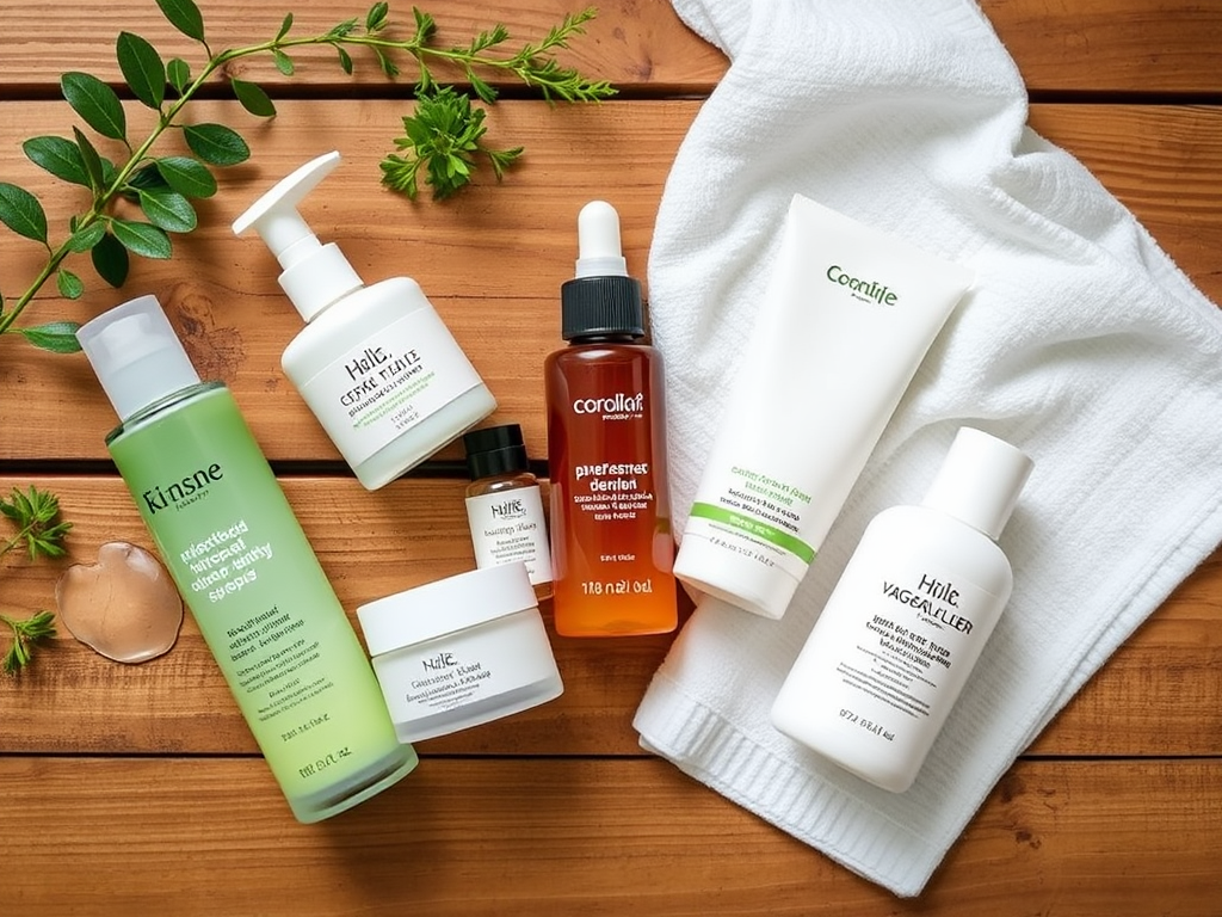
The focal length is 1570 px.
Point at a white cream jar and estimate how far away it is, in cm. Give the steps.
Position in the image: (460, 651)
Endpoints: (374, 670), (545, 633)
Span in pixels = sqrt((545 - 374)^2 + (670 - 633)^2) = 175 px
Actual span ≈ 5.4 cm
Distance = focal length * actual span / span in pixels = 1570 * 5.4 / 175 = 48.4 cm
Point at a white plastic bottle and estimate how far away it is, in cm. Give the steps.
Position in the image: (907, 620)
Endpoints: (833, 759), (1003, 442)
Span in pixels = sqrt((1003 - 833)^2 + (759 - 442)^2) = 360 px
Actual span ≈ 11.1 cm
Distance = focal length * actual span / span in pixels = 1570 * 11.1 / 360 = 48.4 cm
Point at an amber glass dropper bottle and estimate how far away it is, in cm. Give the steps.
Position in the image: (606, 450)
Endpoints: (596, 201), (617, 633)
Span in pixels = sqrt((617 - 596)^2 + (633 - 201)^2) = 433 px
Actual span ≈ 13.9 cm
Distance = focal length * actual span / span in pixels = 1570 * 13.9 / 433 = 50.4 cm
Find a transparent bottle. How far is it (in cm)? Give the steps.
Position in the image: (246, 567)
Endpoints: (113, 311), (363, 799)
Span in pixels = sqrt((363 - 113)^2 + (799 - 311)^2) = 548 px
Actual span ≈ 17.5 cm
Distance = focal length * actual span / span in pixels = 1570 * 17.5 / 548 = 50.1 cm
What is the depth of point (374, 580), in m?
0.537
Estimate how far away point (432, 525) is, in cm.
53.7
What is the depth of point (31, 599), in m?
0.535
